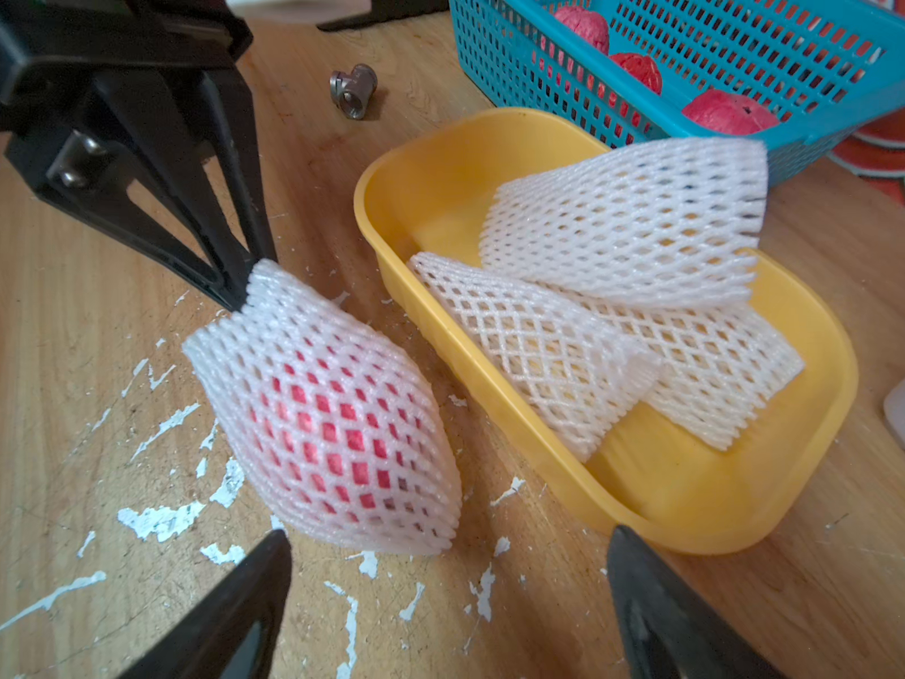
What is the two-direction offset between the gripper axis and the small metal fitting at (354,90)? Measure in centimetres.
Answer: To line the gripper up with the small metal fitting at (354,90) in its own frame, it should move 9.1 centimetres to the left and 11.6 centimetres up.
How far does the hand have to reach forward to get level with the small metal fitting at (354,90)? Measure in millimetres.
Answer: Close to 336 millimetres.
